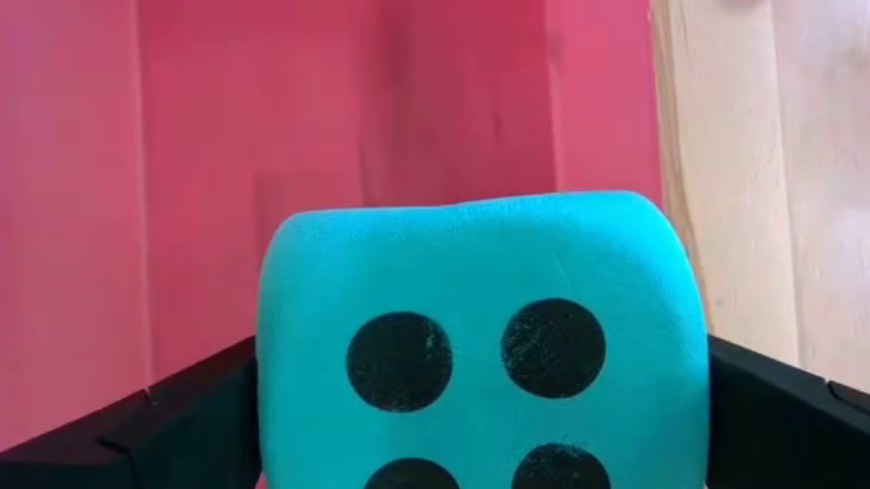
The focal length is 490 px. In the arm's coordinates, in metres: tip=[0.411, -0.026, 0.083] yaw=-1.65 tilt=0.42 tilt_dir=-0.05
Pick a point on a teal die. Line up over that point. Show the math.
Teal die: pixel (484, 373)
Spot straight below the gripper: (483, 352)
Error right in the picture ≈ -0.002 m
Error up in the picture ≈ 0.001 m
Picture right, in the arm's axes = (cos(yaw), sin(yaw)) = (cos(-1.65), sin(-1.65)) = (-0.079, -0.997)
Picture up, in the arm's axes = (-sin(yaw), cos(yaw)) = (0.997, -0.079)
Move = error right · picture right + error up · picture up = -0.002 · (-0.079, -0.997) + 0.001 · (0.997, -0.079) = (0.001, 0.002) m
Target = tip + move = (0.411, -0.026) + (0.001, 0.002) = (0.412, -0.024) m
Distance to move = √(0.001² + 0.002²) = 0.002 m
Lined up already (within 0.02 m)? 0.002 < 0.02, so yes
